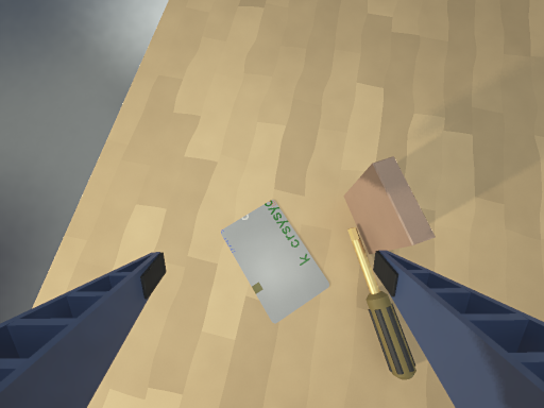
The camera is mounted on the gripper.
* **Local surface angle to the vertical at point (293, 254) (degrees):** 90
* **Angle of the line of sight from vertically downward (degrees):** 15
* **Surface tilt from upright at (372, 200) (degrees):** 0
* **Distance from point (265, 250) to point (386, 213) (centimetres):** 10
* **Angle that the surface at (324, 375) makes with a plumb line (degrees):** 90
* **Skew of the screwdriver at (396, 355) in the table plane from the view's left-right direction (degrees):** 75
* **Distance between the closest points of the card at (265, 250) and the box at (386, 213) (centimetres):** 4
